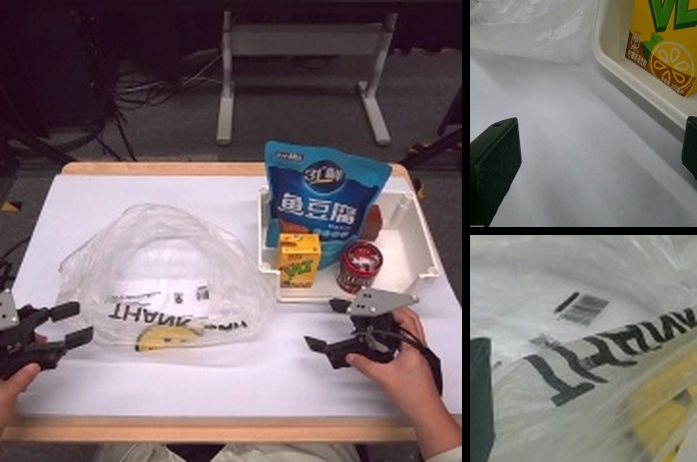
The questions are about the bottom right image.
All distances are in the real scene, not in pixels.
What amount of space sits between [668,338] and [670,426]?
0.041 metres

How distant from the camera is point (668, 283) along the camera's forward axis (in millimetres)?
319

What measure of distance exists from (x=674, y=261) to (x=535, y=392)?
19.5cm

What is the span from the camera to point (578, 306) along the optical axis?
31.7cm

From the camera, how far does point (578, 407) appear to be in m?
0.150

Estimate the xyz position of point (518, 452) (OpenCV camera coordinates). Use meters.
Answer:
(-0.019, 0.031, 0.136)

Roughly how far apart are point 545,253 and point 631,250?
6.5 cm

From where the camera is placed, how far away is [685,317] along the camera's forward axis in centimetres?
23.1

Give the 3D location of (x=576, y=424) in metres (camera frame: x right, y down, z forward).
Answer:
(-0.003, 0.025, 0.148)

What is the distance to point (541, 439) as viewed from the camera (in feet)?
0.460

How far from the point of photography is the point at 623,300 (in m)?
0.328

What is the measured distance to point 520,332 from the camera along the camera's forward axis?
28.7cm

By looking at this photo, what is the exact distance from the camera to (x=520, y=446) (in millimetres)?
137

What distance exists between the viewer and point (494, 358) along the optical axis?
26.5cm

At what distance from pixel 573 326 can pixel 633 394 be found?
0.136m

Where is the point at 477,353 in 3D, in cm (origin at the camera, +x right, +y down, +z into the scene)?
(-2.3, 0.1, 10.1)

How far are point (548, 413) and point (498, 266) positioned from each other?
8.74 inches
